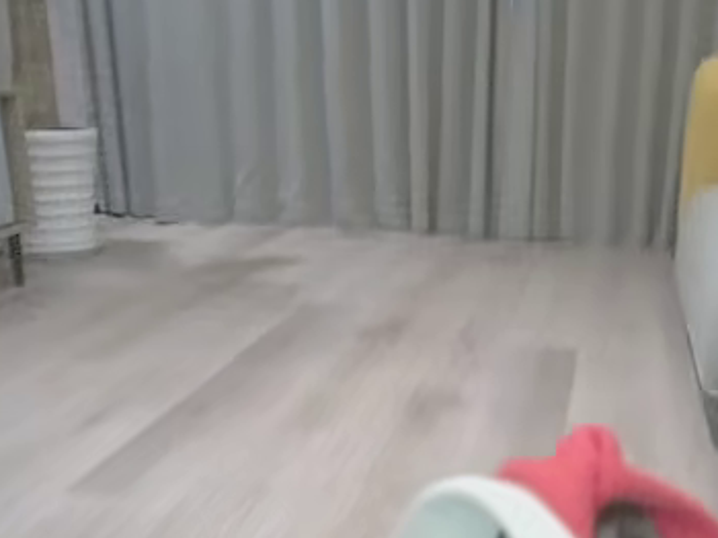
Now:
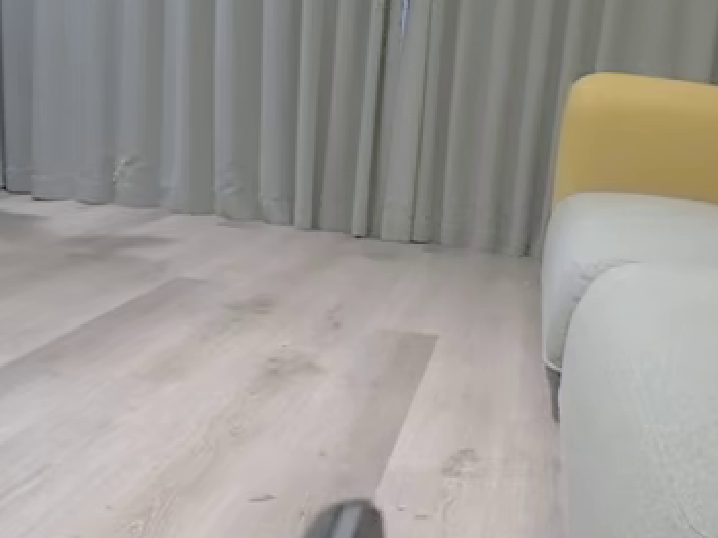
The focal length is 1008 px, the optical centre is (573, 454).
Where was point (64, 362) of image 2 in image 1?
[210, 414]
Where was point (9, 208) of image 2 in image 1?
[135, 236]
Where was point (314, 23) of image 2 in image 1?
[421, 22]
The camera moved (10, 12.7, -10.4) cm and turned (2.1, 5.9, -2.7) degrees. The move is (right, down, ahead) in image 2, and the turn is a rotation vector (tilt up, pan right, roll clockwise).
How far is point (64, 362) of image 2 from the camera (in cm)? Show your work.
Same point in image 1: (210, 414)
Lens distortion: small
With the camera's turn undone = (210, 414) rotated by (-2.1, -5.9, 2.7) degrees = (90, 430)
Parallax in y = 430 - 362 = 68 px
Pixels from centre = 430 - 454 = -24 px
Depth = (focal length × move down - pixels from centre × move ahead) / parallax = (1008 × 12.7 - (-24) × (-10.4)) / 68 = (12801.6 - 249.6) / 68 = 12552 / 68 = 184.6 cm
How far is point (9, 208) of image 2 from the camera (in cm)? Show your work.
Same point in image 1: (135, 236)
Lens distortion: too large to triangulate
Depth ≈ 323.1 cm
